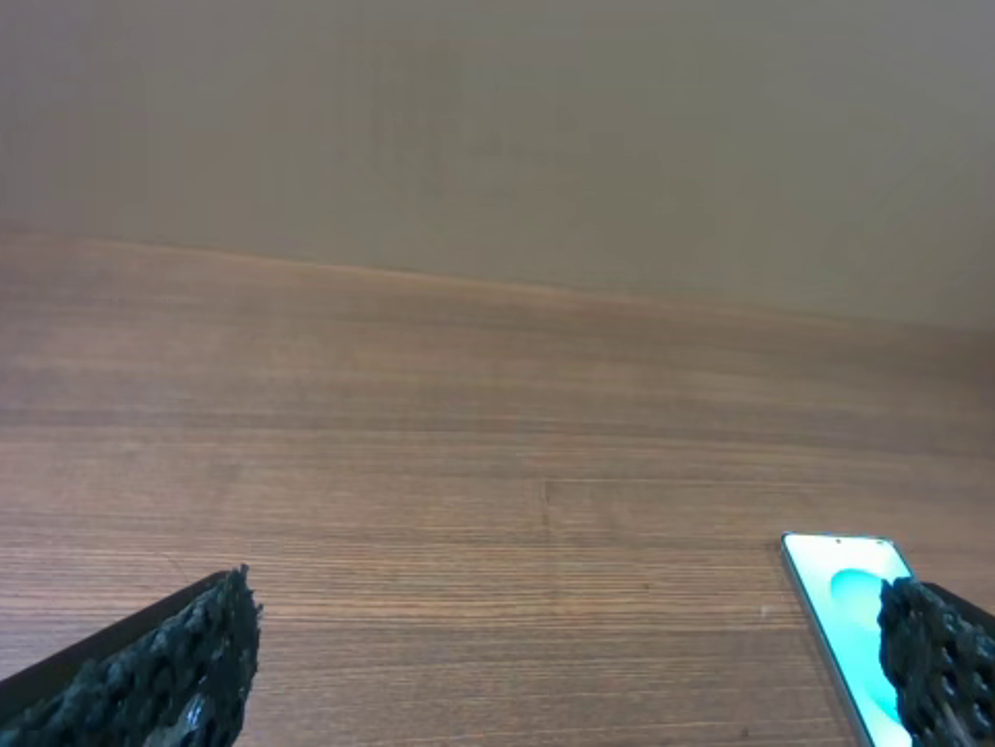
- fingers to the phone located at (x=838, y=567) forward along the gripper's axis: 8.2 in.
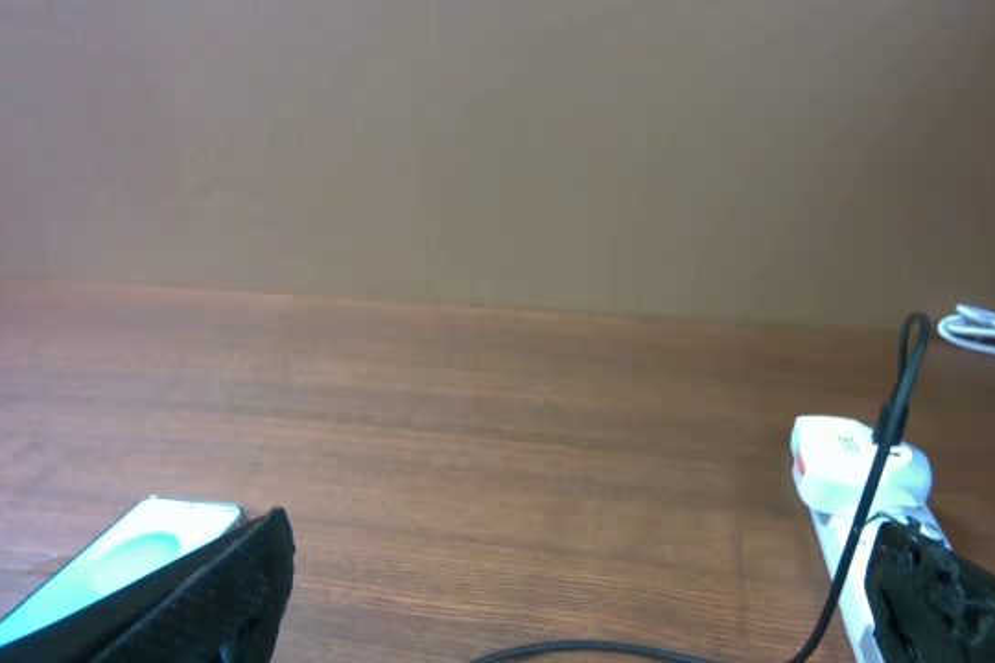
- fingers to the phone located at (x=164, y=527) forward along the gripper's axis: 7.3 in.
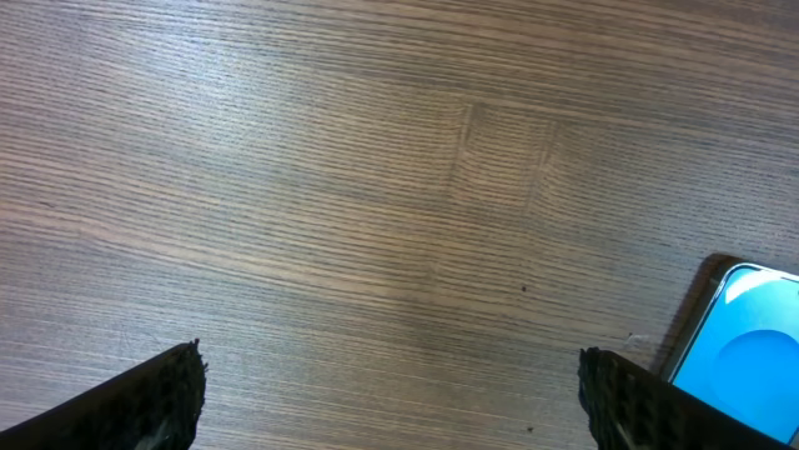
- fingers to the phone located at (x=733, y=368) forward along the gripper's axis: 2.8 in.
